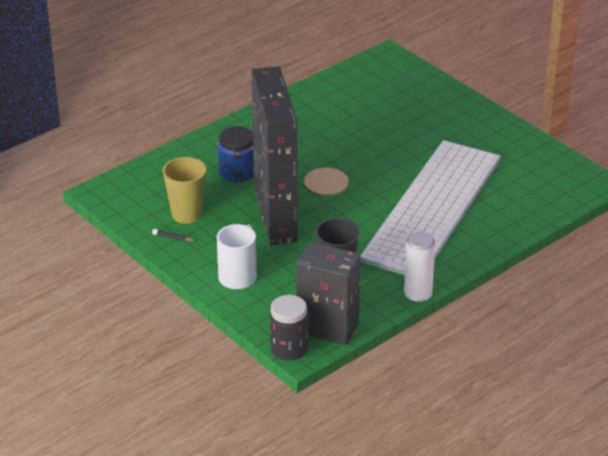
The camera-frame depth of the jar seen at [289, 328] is 3.11 m.
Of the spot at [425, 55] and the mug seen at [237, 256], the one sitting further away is the spot at [425, 55].
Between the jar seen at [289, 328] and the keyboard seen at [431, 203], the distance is 0.54 m.
